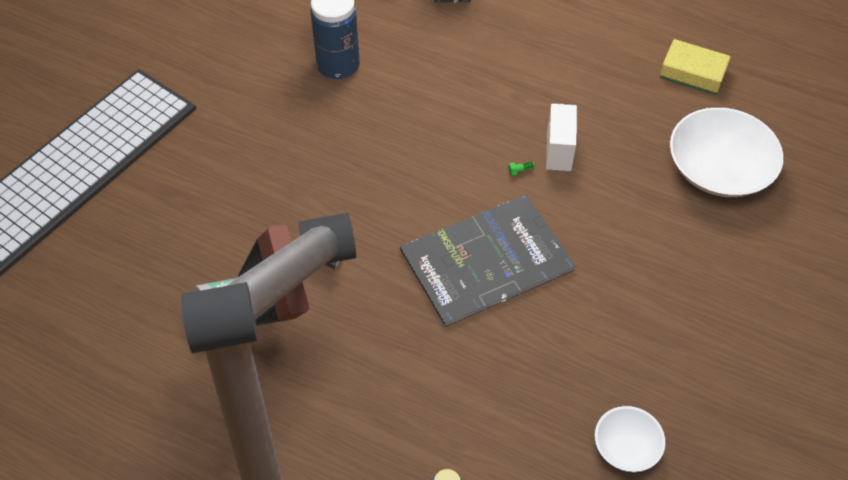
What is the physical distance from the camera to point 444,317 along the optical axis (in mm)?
1457

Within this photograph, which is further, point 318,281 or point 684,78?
point 684,78

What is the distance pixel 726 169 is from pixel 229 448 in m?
0.855

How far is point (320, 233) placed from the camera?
3.635 ft

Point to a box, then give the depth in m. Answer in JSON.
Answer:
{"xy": [561, 137], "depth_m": 1.570}

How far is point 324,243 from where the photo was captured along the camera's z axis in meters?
1.097

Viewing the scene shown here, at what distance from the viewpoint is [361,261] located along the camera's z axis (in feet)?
4.993

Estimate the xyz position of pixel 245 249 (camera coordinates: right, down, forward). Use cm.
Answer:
(-26.2, 1.4, 153.3)

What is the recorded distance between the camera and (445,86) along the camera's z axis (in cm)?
171.4

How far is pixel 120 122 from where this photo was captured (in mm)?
1650

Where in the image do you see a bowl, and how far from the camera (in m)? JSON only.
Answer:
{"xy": [726, 152], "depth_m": 1.633}

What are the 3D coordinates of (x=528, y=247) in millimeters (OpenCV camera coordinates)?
(153, 11, 1523)

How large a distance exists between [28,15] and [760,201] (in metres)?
1.259

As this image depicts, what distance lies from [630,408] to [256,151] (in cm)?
69.8

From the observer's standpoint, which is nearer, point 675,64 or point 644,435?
point 644,435

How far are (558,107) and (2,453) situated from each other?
36.56 inches

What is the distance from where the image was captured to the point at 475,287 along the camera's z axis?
58.45 inches

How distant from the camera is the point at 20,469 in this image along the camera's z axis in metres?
1.342

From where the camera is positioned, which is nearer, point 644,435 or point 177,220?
point 644,435
